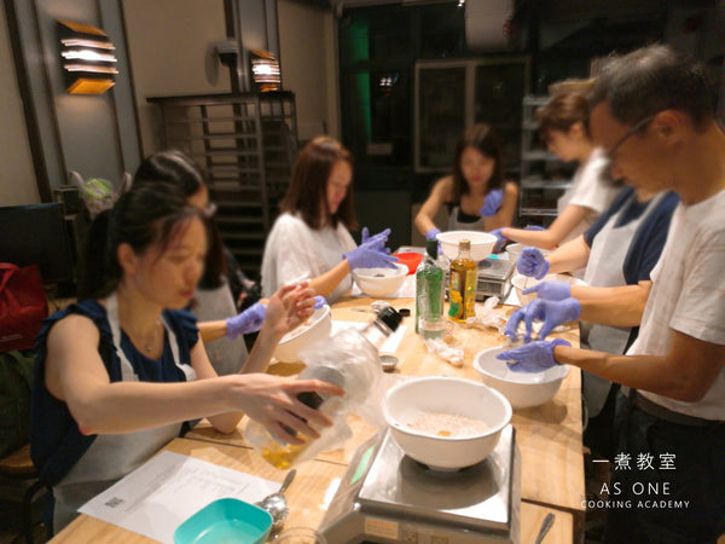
Comparing the blue latex glove at (532, 356) and the plastic bottle with yellow liquid at (463, 284), the smaller distance from the camera belongs to the blue latex glove.
To fit around the white ceramic bowl at (446, 403), the fingers should spread 0.2 m.
From the look of it, the purple latex glove at (543, 314) is 1.4 m from the camera.
Measured from the camera, the green glass bottle at (429, 288) is 1.4 m away.
The purple latex glove at (543, 314) measures 0.1 m across.
